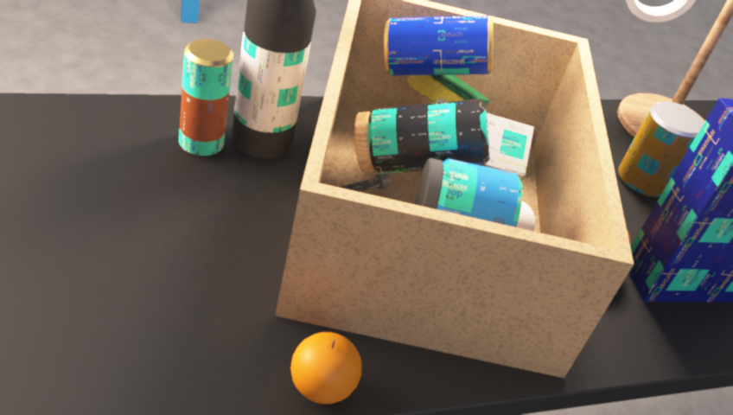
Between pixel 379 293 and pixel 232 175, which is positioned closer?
pixel 379 293

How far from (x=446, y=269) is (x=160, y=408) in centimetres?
28.2

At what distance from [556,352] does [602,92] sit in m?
2.074

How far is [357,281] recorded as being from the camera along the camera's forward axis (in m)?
0.766

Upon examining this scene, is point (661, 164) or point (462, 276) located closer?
point (462, 276)

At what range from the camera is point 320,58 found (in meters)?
2.519

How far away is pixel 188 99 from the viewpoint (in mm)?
912

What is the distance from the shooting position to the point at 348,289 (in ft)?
2.539

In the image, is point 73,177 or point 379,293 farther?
point 73,177

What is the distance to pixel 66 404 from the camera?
0.693m

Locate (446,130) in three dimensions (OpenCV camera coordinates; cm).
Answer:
(8.5, -8.3, 86.7)

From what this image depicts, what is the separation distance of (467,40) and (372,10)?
0.511ft

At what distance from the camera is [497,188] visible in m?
0.802

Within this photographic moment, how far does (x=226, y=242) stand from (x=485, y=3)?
93.77 inches

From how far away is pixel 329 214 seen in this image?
28.12 inches

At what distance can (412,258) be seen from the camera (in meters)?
0.739

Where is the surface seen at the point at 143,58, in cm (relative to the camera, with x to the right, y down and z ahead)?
(-63.8, -42.7, 232.8)

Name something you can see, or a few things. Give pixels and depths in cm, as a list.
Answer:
- can (438, 46): 91.2 cm
